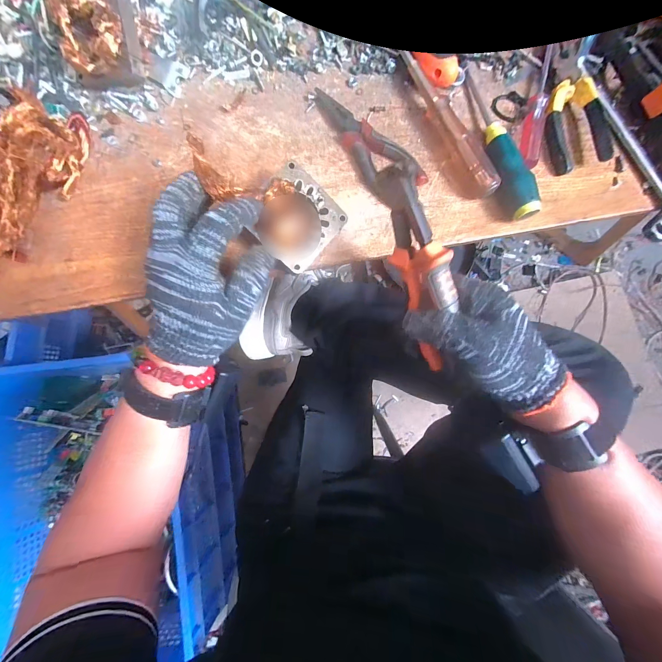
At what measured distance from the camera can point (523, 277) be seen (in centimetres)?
109.1

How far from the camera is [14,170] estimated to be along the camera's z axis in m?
0.283

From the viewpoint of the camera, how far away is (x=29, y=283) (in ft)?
1.011

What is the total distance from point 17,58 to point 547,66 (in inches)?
23.25

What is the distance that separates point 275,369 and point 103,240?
72.6cm

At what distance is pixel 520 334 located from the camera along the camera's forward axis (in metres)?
0.221

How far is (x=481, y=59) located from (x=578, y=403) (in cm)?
39.1

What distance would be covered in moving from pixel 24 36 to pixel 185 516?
755mm

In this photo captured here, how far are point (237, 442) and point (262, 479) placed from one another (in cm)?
50.3

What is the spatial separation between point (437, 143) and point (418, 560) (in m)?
0.505

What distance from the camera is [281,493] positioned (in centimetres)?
38.6

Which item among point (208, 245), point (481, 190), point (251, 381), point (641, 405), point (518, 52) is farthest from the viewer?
point (641, 405)

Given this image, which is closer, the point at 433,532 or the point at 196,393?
the point at 196,393

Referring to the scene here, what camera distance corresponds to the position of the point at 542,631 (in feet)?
0.956

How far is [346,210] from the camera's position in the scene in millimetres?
324

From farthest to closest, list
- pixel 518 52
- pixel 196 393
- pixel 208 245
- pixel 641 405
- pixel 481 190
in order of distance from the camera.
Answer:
pixel 641 405
pixel 518 52
pixel 481 190
pixel 196 393
pixel 208 245

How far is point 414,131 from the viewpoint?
335mm

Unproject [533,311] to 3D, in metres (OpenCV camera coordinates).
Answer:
(0.723, -0.070, 1.050)

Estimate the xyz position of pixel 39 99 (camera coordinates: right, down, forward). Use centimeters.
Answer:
(-31.3, -24.9, 31.5)

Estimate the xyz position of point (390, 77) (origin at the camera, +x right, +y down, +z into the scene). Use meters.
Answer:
(0.068, -0.294, 0.340)

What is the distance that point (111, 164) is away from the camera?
1.066 ft

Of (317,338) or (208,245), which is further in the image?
(317,338)
